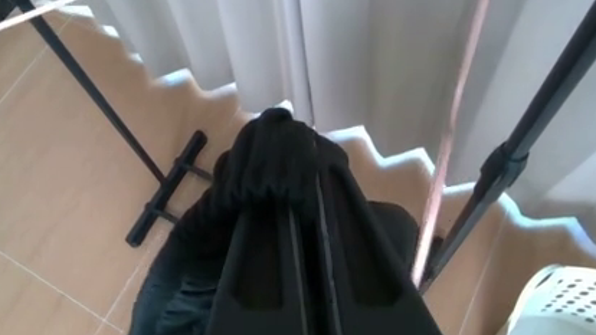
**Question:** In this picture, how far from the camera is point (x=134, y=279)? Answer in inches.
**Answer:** 51

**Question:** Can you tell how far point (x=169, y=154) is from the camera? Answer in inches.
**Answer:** 57

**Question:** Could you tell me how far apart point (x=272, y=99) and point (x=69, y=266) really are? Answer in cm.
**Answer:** 78

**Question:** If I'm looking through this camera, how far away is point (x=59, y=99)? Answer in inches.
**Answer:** 63

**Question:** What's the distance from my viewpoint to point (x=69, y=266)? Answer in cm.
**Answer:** 132

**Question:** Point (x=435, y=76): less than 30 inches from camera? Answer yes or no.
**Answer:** no

